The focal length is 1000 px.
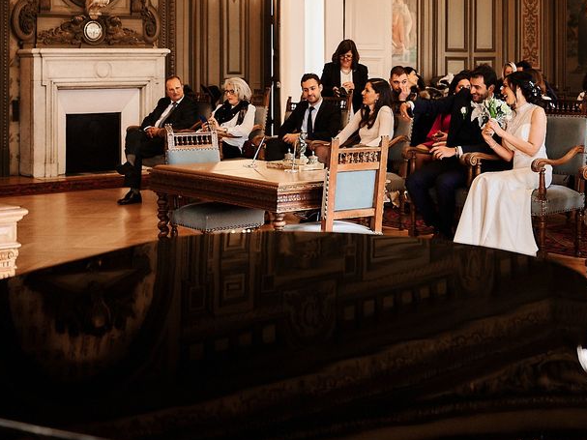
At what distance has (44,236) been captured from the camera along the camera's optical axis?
25.4 feet

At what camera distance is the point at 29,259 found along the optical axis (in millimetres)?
6800

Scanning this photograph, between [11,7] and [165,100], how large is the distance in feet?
8.19

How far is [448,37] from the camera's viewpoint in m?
14.3

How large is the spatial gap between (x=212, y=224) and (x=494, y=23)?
961 centimetres

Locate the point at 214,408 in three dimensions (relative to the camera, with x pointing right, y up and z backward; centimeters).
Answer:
(-12, -29, -155)

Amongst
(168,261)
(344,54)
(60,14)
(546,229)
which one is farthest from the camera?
(60,14)

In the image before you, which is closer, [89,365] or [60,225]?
[89,365]

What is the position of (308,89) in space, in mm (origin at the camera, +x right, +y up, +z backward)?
(127, 1070, -8187)

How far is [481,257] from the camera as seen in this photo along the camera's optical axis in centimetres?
270

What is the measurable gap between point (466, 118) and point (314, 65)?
19.9 feet

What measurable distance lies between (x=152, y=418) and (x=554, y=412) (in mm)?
642

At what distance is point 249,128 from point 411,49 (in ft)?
17.5

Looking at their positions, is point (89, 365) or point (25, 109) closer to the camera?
point (89, 365)

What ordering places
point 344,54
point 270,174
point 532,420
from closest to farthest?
point 532,420 < point 270,174 < point 344,54

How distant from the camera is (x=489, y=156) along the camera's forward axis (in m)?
6.77

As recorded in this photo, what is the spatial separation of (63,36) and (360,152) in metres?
6.77

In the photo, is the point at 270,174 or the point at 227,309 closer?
the point at 227,309

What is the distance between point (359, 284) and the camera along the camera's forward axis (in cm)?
238

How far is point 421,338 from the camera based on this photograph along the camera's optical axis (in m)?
1.94

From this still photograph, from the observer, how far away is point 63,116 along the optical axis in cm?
1145

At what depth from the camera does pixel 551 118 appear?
23.2 ft

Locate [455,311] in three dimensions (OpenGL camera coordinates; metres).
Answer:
(0.35, -0.20, -2.14)
